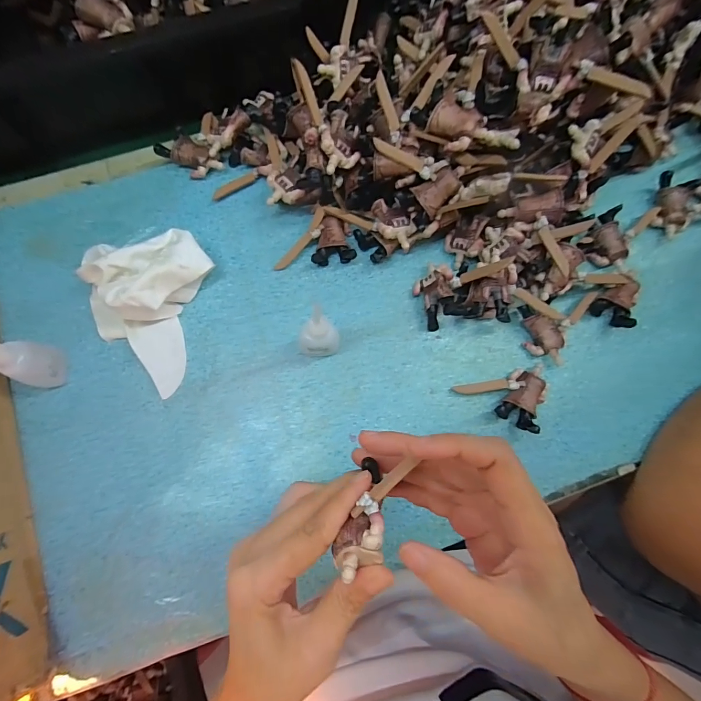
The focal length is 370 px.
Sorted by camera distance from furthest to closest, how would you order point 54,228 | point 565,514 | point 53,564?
point 565,514 > point 54,228 > point 53,564

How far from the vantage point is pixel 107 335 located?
1.040 feet

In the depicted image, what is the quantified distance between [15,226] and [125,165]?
118mm

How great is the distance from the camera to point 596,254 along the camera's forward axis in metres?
0.357

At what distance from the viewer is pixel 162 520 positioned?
0.928 feet

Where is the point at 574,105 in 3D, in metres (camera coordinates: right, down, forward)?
(0.178, -0.195, 0.310)

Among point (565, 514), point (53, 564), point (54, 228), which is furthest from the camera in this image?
point (565, 514)

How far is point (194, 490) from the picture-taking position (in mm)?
291

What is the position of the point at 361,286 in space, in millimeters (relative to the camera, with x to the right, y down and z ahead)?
(10, -59, 343)

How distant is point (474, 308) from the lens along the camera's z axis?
32.1 cm

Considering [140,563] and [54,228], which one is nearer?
[140,563]

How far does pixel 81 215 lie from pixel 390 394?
33.5 cm

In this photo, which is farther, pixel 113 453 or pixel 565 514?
pixel 565 514

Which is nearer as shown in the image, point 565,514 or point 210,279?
point 210,279

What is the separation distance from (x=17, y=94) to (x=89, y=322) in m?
0.182

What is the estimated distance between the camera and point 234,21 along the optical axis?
32.3 centimetres

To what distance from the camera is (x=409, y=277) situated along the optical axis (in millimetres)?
348

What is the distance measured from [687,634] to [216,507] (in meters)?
0.558

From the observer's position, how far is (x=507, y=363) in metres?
0.337

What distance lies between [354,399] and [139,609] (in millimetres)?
235

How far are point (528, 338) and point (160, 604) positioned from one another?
37.9 centimetres

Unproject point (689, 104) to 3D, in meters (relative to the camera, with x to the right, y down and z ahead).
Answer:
(0.314, -0.228, 0.364)

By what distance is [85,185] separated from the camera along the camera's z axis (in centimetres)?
34.7
